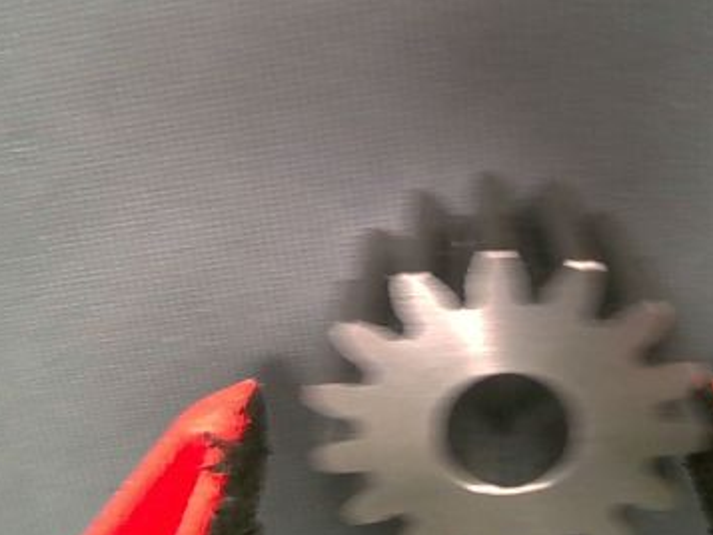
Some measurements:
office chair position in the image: not in frame
measured depth of the planetary gear seen at (x=508, y=420): 0.093 m
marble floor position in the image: marble floor not found
